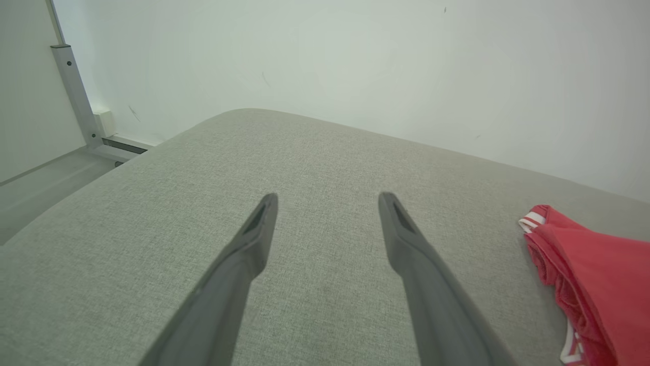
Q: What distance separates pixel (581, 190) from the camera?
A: 405 millimeters
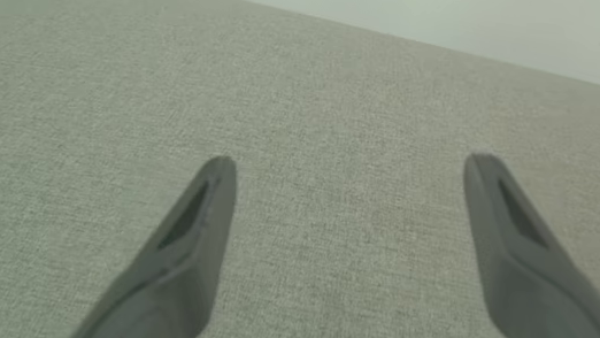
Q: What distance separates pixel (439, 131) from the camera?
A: 330 millimeters
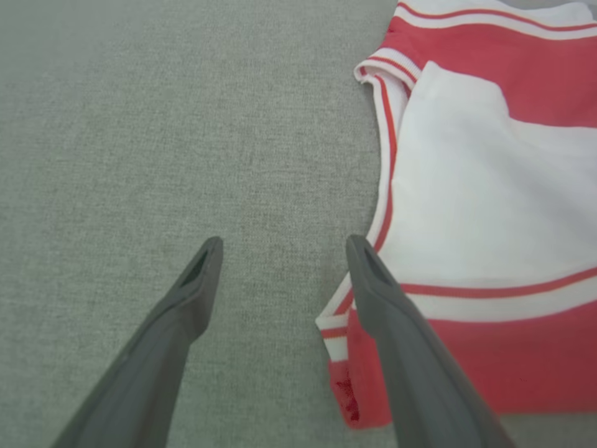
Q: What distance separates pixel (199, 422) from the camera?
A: 104 millimeters
